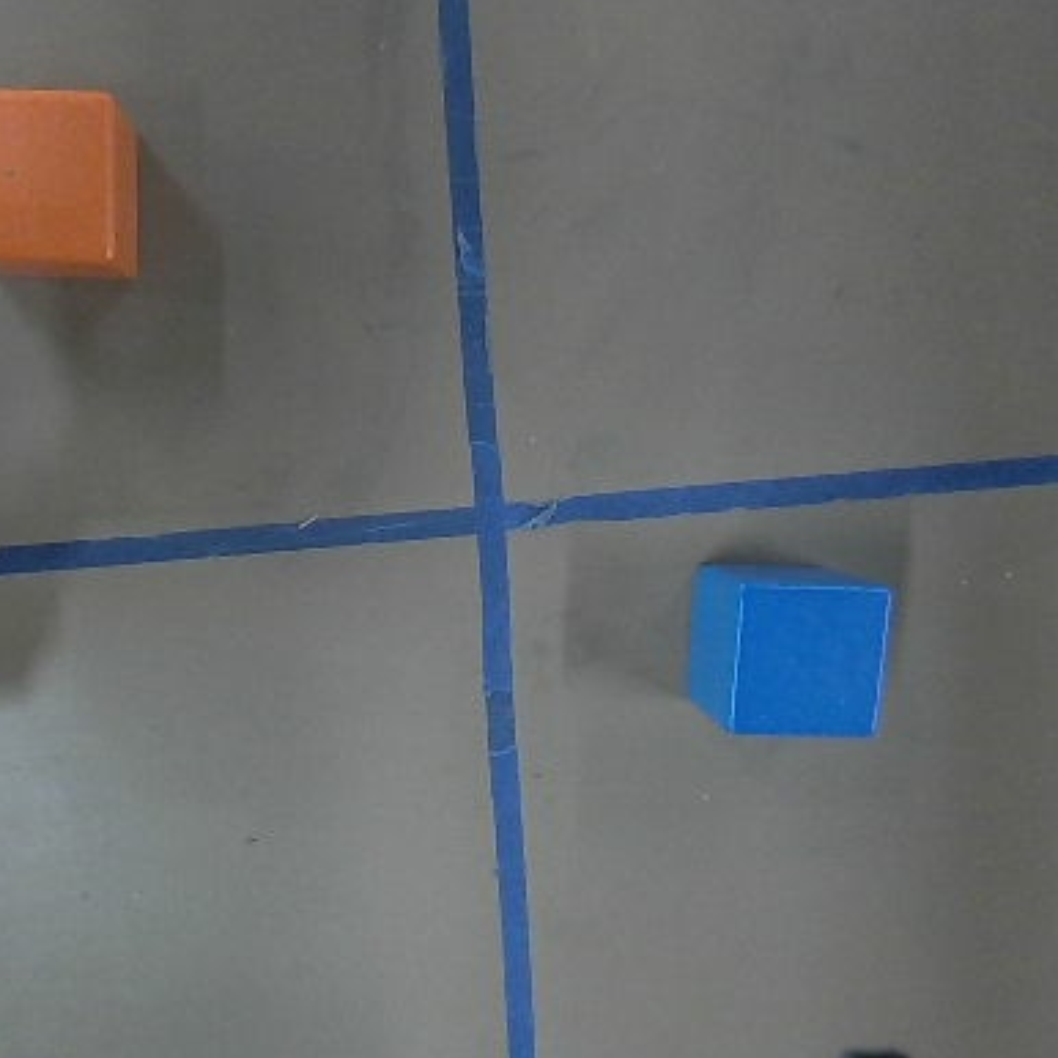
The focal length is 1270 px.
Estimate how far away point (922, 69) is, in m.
0.421
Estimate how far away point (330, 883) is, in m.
0.467
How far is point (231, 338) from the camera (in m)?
0.433
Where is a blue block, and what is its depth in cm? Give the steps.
Location: (788, 661)
Edges: (691, 646), (882, 654)
Apparent size = sqrt((882 - 691)^2 + (654 - 646)^2) = 191 px
Real size: about 6.3 cm
Distance from the camera = focal length * real size / apparent size = 1270 * 6.3 / 191 = 41.9 cm
